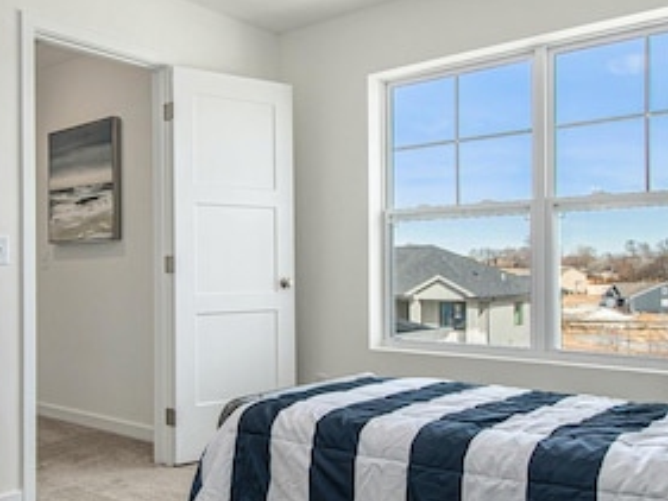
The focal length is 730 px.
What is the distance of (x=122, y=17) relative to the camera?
382 cm

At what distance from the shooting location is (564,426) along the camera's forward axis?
2.19m

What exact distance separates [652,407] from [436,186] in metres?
2.11

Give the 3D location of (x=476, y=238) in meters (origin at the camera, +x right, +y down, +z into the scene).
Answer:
(0.78, -0.06, 4.19)

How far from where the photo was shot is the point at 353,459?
2217 millimetres

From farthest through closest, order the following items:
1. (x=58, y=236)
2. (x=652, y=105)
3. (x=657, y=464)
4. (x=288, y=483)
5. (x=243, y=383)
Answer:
(x=58, y=236)
(x=243, y=383)
(x=652, y=105)
(x=288, y=483)
(x=657, y=464)

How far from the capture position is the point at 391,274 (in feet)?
14.8

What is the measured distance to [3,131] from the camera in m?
3.23

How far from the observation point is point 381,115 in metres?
4.55

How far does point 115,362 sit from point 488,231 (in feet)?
8.45

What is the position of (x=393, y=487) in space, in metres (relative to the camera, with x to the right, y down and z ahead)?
(0.17, 0.69, 2.13)

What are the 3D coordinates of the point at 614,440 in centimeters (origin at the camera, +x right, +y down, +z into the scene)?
(73, 51, 200)

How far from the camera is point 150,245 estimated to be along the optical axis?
4.65 meters

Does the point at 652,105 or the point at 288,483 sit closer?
the point at 288,483

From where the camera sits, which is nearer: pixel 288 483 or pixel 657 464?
pixel 657 464

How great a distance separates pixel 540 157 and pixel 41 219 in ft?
11.7

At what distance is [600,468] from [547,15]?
260 cm

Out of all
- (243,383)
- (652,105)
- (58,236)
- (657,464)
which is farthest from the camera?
(58,236)

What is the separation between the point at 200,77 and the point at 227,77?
19 centimetres

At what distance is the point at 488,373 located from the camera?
3944mm

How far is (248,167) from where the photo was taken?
4381 millimetres

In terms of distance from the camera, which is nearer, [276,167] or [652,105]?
[652,105]

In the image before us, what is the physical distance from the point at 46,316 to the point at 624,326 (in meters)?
3.90
